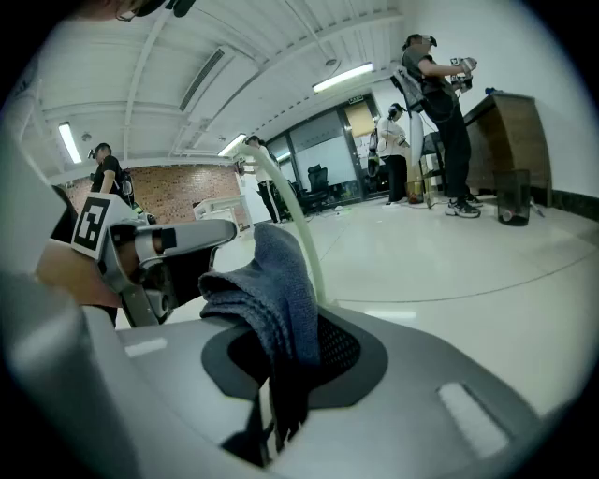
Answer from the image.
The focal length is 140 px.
[request] Distance of pixel 396,266 from camera < 0.2 metres? (Y/N)
[reply] N
[request] Is pixel 233,231 located more distant from the camera compared to pixel 311,126? (Y/N)
[reply] N
[request] If you stretched a string from pixel 233,231 straight to pixel 348,132, how long would it be? I need it in m.
[reply] 4.00 metres
[request] Work out how far pixel 207,161 is from the camera's viewpoint. I need it in m.
[reply] 3.92 metres
